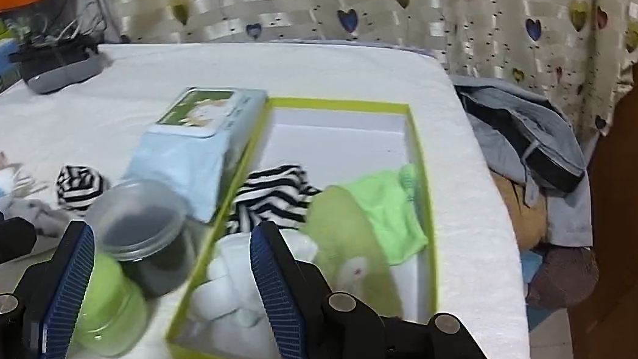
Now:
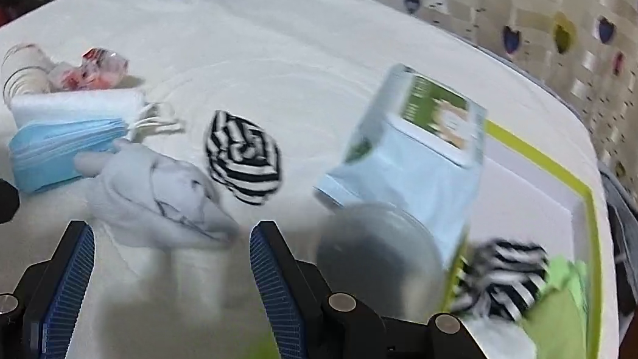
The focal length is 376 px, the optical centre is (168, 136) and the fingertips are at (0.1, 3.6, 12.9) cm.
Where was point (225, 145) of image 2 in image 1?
[61, 184]
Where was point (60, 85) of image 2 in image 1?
out of view
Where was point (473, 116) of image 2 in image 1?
[235, 100]
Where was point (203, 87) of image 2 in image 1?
[60, 156]
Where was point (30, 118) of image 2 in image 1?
out of view
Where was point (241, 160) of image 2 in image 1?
[69, 189]
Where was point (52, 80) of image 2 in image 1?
out of view
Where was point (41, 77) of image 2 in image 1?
out of view
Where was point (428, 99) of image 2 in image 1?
[191, 104]
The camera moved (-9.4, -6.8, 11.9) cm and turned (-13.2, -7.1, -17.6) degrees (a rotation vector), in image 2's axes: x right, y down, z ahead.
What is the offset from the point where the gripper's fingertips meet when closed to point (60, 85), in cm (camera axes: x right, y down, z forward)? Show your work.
Same point in image 1: out of view, so can't triangulate
Depth by eye ≈ 27.3 cm
Right of the camera ≈ -8.1 cm
Down from the camera ≈ -3.9 cm
Offset = (right, down, depth) - fingertips = (-8.1, -3.9, 27.3) - (0.1, 3.6, 12.9) = (-8.2, -7.5, 14.4) cm
Would the fingertips close on that exact spot? no
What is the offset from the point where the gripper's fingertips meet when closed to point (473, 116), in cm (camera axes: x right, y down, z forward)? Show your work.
Same point in image 1: (235, 100)
Lens distortion: too large to triangulate
Depth by eye ≈ 20.0 cm
Right of the camera ≈ 21.5 cm
Down from the camera ≈ -1.4 cm
Offset = (right, down, depth) - fingertips = (21.5, -1.4, 20.0) - (0.1, 3.6, 12.9) = (21.4, -5.0, 7.1) cm
Would the fingertips close on that exact spot? no
